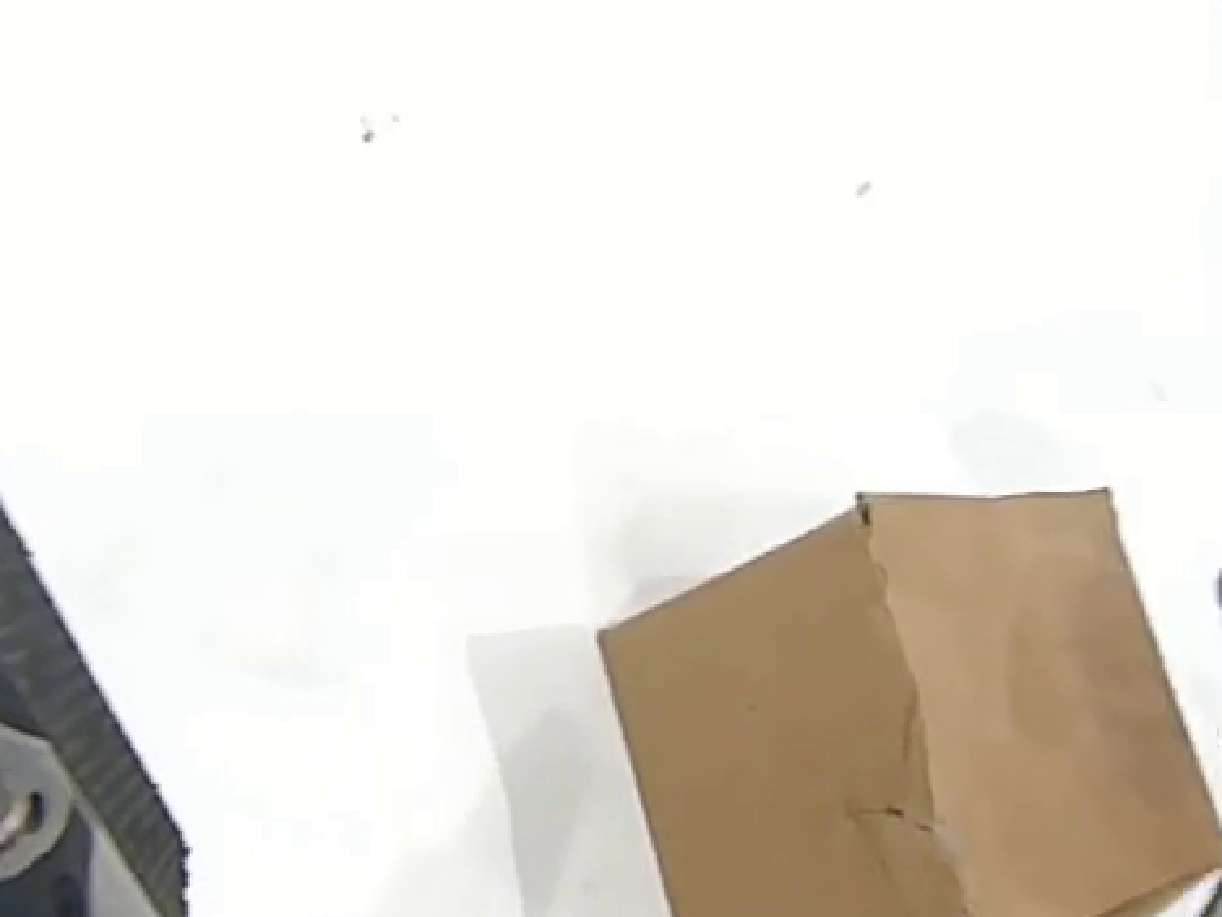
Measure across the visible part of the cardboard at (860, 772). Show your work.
Physical span ≈ 10.9 cm
Edge pixels: (655, 842), (1164, 671)
Span in pixels = √((1164 - 655)² + (842 - 671)²) = 537 px
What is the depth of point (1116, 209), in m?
0.518
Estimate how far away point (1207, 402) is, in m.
0.506
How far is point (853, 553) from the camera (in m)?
0.221
